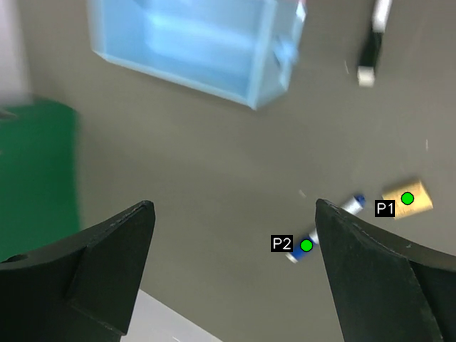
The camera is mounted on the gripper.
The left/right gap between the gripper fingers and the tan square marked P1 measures 6 inches to the right.
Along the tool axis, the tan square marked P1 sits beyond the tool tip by 2 inches.
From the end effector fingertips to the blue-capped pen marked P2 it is 8 inches.
